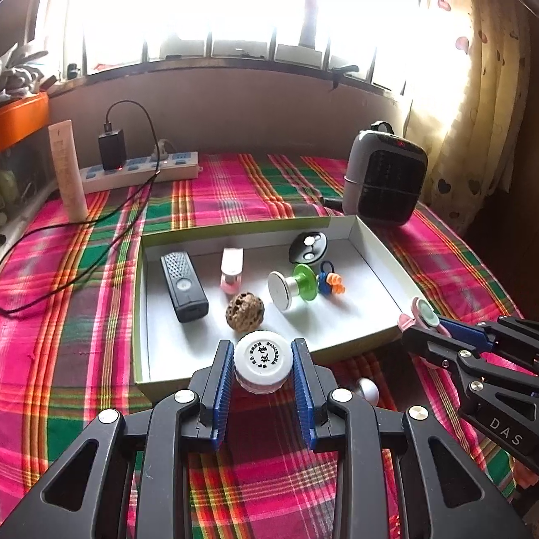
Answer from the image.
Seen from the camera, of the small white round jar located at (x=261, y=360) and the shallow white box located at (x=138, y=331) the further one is the shallow white box.
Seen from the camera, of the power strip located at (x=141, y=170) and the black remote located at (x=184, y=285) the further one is the power strip.
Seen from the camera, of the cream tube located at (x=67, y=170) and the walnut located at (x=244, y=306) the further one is the cream tube.
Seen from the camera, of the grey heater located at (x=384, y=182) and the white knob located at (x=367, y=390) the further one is the grey heater.
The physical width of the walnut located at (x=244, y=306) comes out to 3.1 centimeters.
